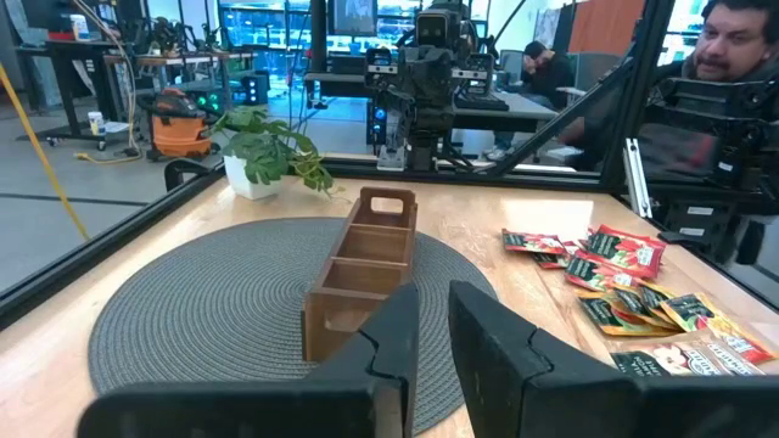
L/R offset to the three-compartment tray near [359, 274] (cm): 4.1 to the left
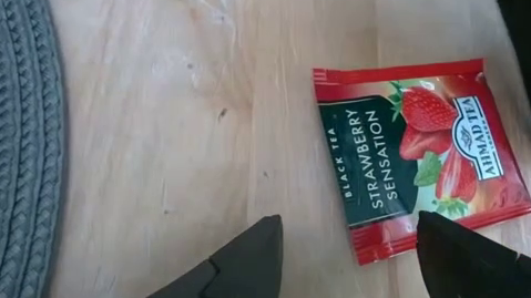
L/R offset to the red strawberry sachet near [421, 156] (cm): 2.8 to the right
